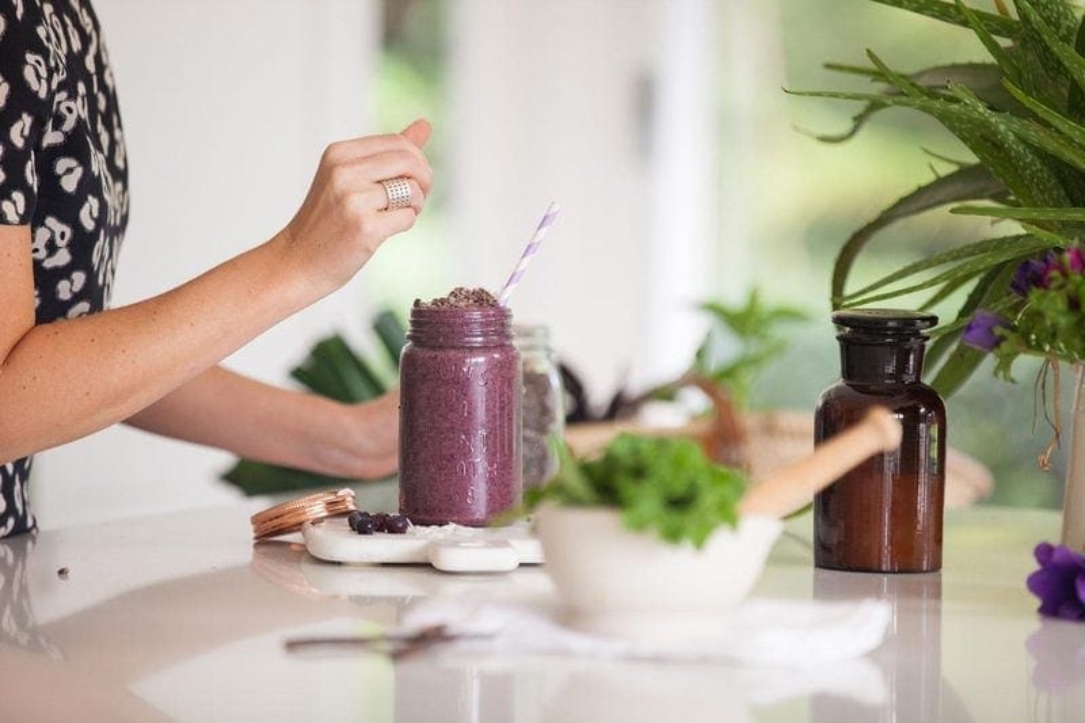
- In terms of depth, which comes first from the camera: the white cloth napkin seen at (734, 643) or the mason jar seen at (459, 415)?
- Closer: the white cloth napkin
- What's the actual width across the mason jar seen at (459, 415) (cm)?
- About 7.1cm.
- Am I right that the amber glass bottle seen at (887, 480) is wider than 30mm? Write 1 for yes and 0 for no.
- 1
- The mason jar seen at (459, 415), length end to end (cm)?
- I make the mason jar seen at (459, 415) about 13.0cm.
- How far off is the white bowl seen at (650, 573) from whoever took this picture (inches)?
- About 45.3in.
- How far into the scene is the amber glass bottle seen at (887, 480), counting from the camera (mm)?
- It's 1376mm away.
